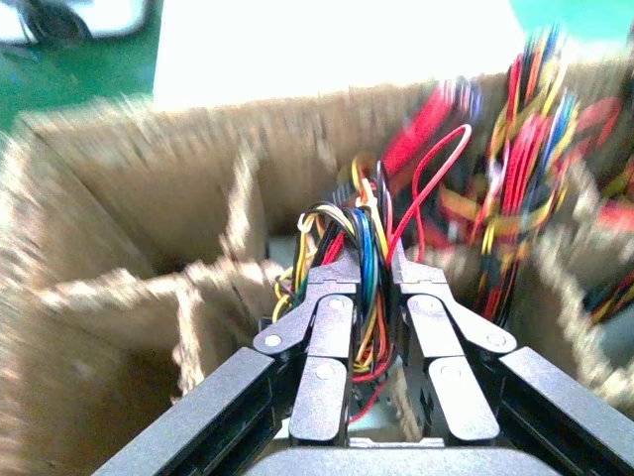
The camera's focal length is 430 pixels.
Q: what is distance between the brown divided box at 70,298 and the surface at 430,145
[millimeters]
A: 198
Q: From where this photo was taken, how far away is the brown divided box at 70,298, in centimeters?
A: 20.8
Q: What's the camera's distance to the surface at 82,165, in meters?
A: 0.252
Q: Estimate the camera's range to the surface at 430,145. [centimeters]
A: 23.8
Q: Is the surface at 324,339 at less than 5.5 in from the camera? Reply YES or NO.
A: YES
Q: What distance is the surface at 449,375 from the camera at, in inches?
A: 3.3
